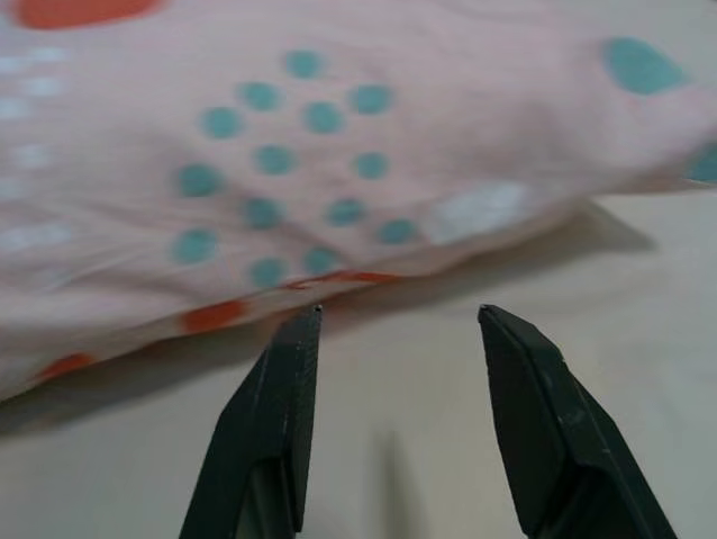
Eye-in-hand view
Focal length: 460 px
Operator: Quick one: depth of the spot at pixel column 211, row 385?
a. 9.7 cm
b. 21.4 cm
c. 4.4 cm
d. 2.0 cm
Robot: b
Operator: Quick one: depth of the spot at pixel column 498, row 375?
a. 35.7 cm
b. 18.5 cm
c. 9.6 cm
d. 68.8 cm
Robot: c
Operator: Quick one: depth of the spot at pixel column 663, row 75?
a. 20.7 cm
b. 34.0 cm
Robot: a
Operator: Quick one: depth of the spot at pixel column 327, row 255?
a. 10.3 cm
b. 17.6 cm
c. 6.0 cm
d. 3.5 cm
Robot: b
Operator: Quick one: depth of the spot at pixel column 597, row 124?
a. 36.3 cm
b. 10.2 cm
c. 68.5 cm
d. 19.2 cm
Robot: d
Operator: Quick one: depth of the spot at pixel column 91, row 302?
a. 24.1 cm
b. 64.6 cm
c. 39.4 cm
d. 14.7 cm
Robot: d
